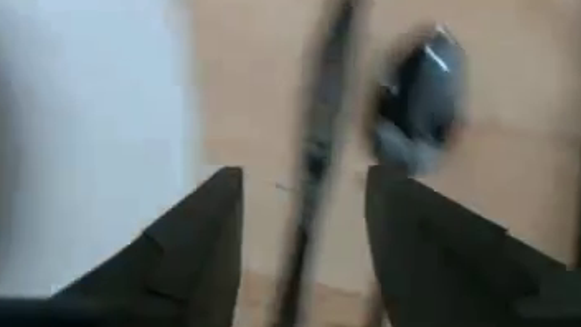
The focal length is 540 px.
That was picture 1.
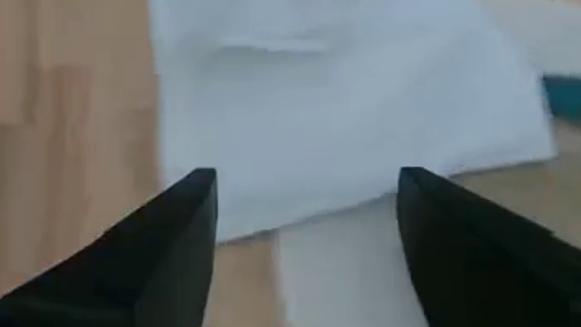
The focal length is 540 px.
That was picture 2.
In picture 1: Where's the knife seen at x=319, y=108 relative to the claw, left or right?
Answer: Right
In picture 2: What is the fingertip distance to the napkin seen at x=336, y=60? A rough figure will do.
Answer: 262 millimetres
